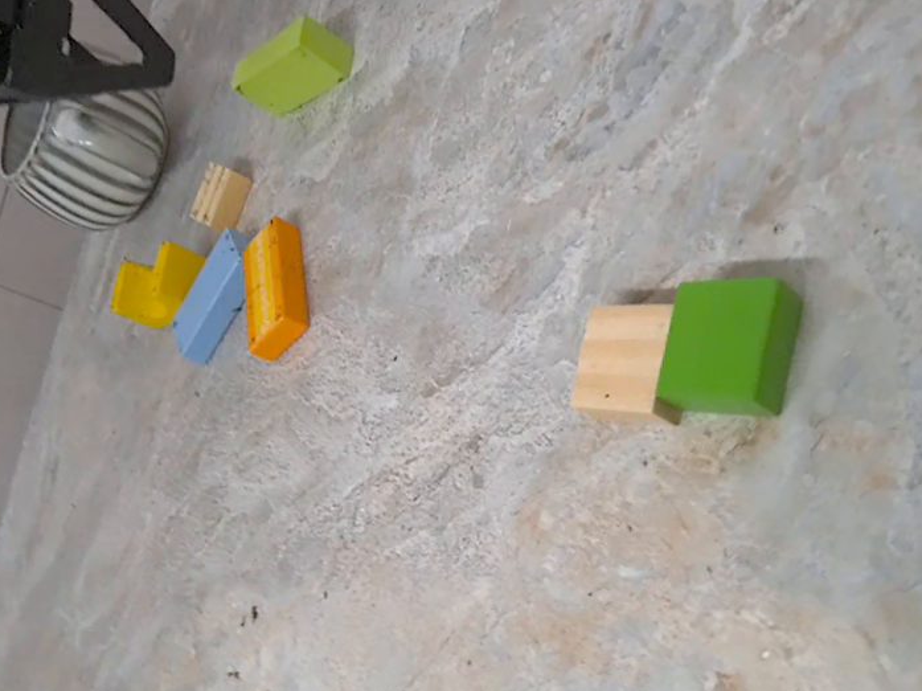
Question: Which direction, right or left, would a camera pan that heads toward the green block at pixel (303, 60)?
[1] right
[2] left
Answer: [2]

Question: A rangefinder aimed at the green block at pixel (303, 60) accidentally measured the green cube at pixel (734, 324) instead. Is the resulting reading for the green block at pixel (303, 60) too high or too low?
[1] too high
[2] too low
Answer: [2]

Question: Starting at the camera, which would the arm touch after the longer straight move, the green block at pixel (303, 60) or the green cube at pixel (734, 324)?
[1] the green cube
[2] the green block
Answer: [2]

Question: If a zoomed-in crop is centered on the green cube at pixel (734, 324) and I want it on the green block at pixel (303, 60) instead, which way do I slide the crop, left or right?
[1] right
[2] left
Answer: [2]

Question: In image coordinates where y increases downward, which object has the smaller y value: the green cube at pixel (734, 324) or the green block at pixel (303, 60)?
[1] the green cube
[2] the green block
Answer: [2]

Question: Should a rope on the green cube at pixel (734, 324) be pulled rightwards to centre it in the frame?
[1] no
[2] yes
Answer: [1]

